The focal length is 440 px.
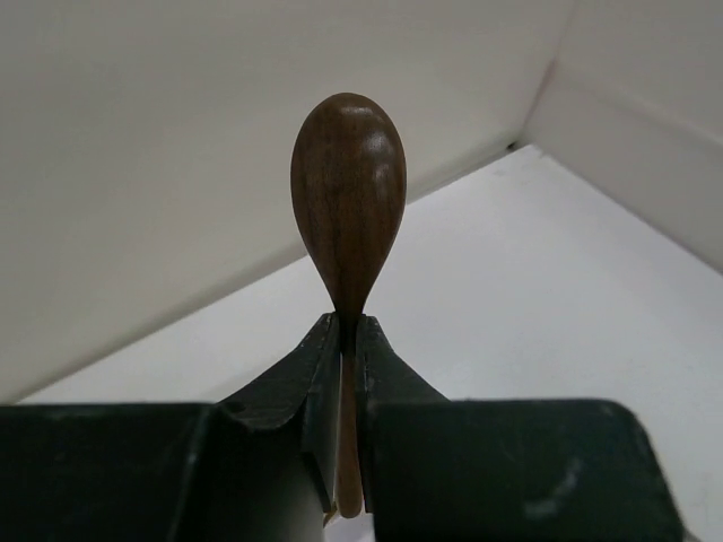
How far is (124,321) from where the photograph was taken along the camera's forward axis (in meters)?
0.46

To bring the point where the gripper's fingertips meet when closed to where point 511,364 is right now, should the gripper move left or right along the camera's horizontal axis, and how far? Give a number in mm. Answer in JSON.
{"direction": "right", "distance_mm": 171}

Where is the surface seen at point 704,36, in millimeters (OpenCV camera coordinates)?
(398, -282, 514)

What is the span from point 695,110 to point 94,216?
0.69 metres

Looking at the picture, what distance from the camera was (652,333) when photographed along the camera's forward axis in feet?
1.76

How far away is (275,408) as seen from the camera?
73mm

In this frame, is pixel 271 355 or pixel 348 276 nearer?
pixel 348 276

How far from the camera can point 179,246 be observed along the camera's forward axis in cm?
43.5

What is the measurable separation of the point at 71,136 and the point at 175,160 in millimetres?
79

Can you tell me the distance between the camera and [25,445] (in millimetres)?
32

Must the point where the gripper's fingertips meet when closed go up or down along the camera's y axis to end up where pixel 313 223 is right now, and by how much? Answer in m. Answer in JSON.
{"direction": "up", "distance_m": 0.031}

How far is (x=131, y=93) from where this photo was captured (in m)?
0.31

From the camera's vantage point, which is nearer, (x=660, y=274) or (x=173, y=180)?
(x=173, y=180)

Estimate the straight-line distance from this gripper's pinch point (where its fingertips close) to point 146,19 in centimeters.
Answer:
26.4

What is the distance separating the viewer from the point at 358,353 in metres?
0.11

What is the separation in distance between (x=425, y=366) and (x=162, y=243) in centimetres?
29.8

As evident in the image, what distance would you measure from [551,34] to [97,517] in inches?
28.93

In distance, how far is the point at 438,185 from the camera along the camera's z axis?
678mm

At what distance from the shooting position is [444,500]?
30 millimetres

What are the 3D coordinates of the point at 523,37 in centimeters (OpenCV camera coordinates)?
(20.7, -31.2, 57.1)

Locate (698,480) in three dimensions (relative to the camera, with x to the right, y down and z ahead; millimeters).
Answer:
(332, 202, 435)

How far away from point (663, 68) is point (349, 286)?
2.091 feet

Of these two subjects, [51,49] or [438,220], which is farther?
[438,220]

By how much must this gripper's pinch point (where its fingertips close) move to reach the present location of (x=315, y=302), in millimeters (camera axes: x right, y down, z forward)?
(-52, 13, 376)

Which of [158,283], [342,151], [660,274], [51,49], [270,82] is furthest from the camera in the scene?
[660,274]

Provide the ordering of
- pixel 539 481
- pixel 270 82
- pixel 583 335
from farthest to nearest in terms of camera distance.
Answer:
pixel 583 335 > pixel 270 82 > pixel 539 481

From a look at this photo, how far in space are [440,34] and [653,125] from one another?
347mm
